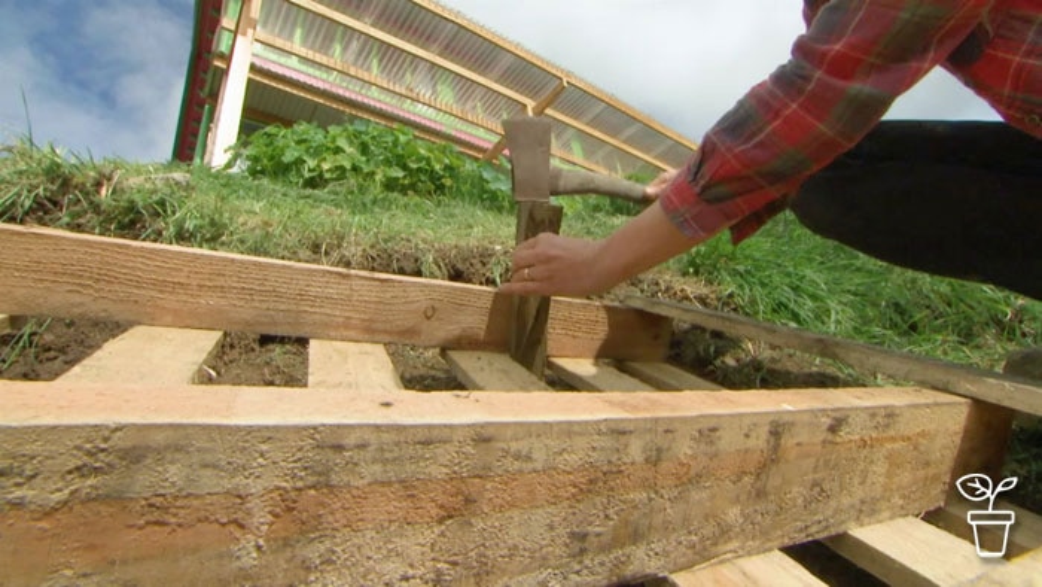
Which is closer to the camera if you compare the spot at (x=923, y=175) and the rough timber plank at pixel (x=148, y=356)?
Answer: the rough timber plank at pixel (x=148, y=356)
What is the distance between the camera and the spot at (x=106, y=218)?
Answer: approximately 86.6 cm
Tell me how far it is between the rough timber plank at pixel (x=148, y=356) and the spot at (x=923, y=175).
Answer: approximately 84.9 cm
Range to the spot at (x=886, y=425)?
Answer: approximately 55.1 cm
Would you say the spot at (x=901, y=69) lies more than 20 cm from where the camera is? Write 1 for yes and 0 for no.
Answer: 1
